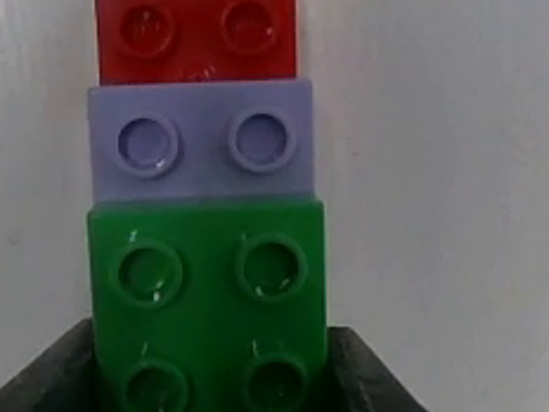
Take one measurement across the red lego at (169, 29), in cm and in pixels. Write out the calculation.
Real size ≈ 2.9 cm
Edge pixels: (99, 32), (295, 26)
Apparent size = √((295 − 99)² + (32 − 26)²) = 196 px
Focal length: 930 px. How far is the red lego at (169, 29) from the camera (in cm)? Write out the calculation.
Depth = focal length × real size ÷ apparent size = 930 × 2.9 ÷ 196 = 13.8 cm
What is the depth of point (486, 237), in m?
0.175
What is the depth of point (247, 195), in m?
0.134
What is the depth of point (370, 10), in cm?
16.6
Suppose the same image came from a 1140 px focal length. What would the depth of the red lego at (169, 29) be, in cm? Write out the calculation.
Depth = focal length × real size ÷ apparent size = 1140 × 2.9 ÷ 196 = 16.9 cm
